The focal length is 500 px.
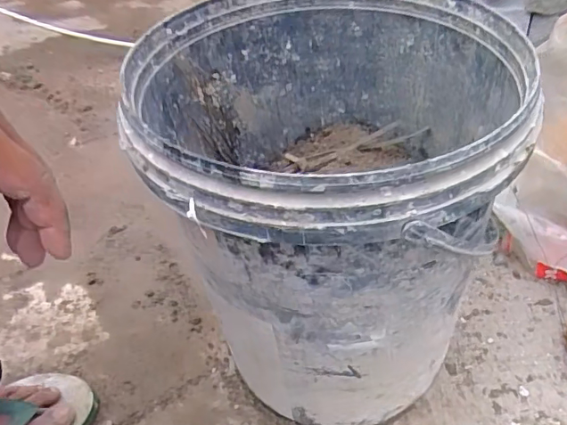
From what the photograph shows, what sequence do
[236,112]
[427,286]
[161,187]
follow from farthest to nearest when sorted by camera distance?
[236,112] > [427,286] > [161,187]

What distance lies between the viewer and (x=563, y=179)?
1.964 feet

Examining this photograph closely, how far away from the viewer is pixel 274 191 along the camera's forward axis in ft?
0.925

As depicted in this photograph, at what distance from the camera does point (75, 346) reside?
0.670 meters

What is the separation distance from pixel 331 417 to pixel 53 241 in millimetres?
342

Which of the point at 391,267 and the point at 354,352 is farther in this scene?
the point at 354,352

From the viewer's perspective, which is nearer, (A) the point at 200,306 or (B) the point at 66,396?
(B) the point at 66,396

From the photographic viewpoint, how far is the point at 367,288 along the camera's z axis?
349mm

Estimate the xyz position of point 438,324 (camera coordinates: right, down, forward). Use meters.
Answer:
(0.138, 0.100, 0.431)

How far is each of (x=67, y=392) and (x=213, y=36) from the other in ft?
1.413

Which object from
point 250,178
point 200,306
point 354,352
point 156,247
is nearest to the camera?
point 250,178

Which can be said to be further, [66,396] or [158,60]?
[66,396]

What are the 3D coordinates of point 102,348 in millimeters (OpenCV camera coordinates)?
(-229, 176, 664)

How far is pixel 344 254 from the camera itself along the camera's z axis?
320mm

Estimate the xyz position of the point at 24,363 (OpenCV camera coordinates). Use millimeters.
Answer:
(-323, 191, 662)

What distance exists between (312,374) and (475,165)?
0.255 meters

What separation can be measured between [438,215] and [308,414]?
31.4 cm

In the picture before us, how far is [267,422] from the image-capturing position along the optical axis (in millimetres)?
558

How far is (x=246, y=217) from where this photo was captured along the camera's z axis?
11.65 inches

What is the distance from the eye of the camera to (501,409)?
531mm

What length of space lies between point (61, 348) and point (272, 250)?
1.509 ft

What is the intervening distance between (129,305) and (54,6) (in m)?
1.156

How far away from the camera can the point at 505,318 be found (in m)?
0.615
